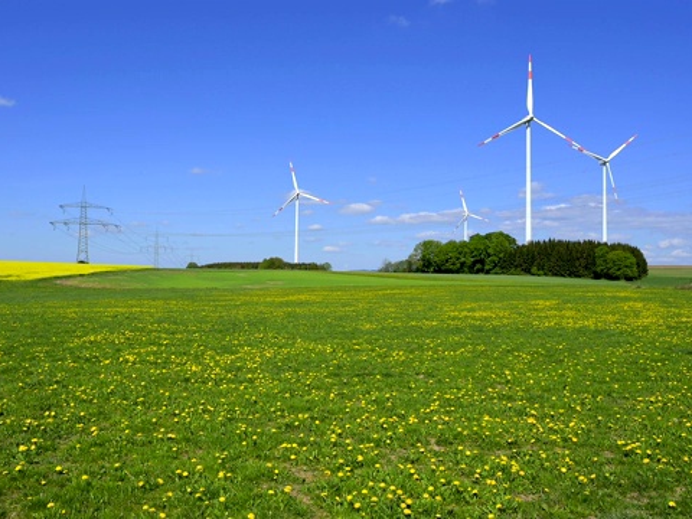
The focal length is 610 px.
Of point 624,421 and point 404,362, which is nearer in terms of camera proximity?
point 624,421

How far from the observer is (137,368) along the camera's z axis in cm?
1792

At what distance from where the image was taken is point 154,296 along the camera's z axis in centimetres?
5770

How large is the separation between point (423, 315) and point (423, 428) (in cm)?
2474

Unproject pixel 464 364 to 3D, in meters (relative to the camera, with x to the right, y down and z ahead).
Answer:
(3.68, 3.25, 19.34)

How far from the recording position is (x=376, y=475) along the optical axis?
30.8ft

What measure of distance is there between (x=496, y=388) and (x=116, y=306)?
110ft

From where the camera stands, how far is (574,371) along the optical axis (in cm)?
1821

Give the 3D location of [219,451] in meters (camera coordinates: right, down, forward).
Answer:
(-2.16, 3.29, 10.37)

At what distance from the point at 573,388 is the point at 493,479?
7.34 m

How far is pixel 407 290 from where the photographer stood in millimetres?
69957

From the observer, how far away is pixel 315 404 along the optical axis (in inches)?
543

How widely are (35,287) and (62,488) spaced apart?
217 feet

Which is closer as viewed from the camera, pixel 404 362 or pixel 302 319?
pixel 404 362

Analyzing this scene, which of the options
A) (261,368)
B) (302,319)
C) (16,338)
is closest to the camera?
(261,368)

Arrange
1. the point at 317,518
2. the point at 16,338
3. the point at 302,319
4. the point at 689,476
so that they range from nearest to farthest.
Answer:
the point at 317,518
the point at 689,476
the point at 16,338
the point at 302,319

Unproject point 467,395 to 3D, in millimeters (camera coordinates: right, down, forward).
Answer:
(2908, 3274, 14935)

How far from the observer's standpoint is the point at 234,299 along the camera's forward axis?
53.4 metres

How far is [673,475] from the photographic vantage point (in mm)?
9600

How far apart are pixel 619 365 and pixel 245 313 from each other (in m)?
23.1

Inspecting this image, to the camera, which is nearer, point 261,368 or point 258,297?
point 261,368

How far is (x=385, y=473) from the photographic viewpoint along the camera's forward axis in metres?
9.43

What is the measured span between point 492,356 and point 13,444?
1485 centimetres
